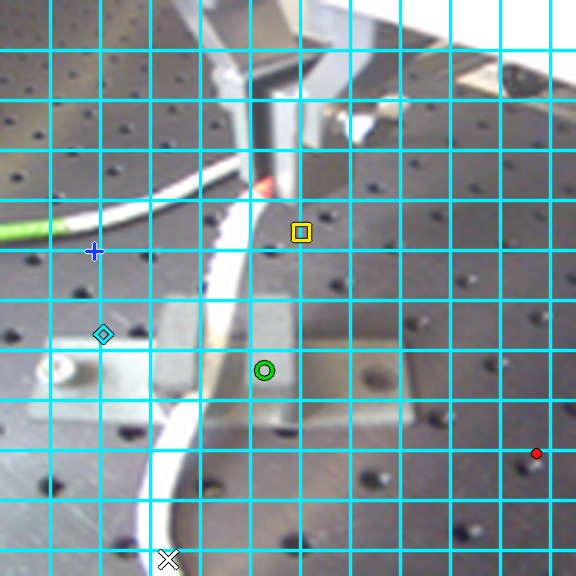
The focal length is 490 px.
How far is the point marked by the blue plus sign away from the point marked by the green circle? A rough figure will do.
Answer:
3 inches.
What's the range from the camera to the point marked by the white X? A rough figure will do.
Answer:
4 inches.
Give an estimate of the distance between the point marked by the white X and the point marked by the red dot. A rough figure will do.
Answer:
3 inches.
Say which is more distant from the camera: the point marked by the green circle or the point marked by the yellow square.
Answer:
The point marked by the yellow square.
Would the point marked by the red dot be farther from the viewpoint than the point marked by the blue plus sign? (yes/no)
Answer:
No.
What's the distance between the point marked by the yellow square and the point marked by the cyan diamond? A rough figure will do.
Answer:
3 inches.
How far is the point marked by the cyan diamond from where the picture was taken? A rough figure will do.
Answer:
6 inches.
